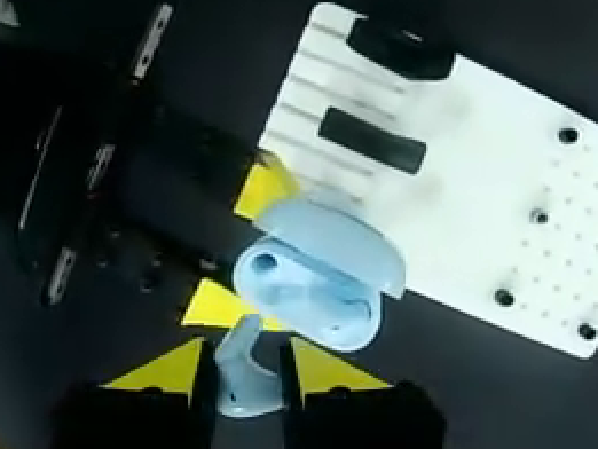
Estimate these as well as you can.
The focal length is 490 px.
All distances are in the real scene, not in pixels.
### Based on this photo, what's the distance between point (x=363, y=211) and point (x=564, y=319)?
Around 6.8 in.

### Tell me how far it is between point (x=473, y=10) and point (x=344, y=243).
The distance is about 9.9 in.

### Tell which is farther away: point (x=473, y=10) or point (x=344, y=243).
Farther: point (x=473, y=10)

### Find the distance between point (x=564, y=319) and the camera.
Close to 12.4 in.

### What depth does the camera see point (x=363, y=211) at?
12.7 in from the camera.

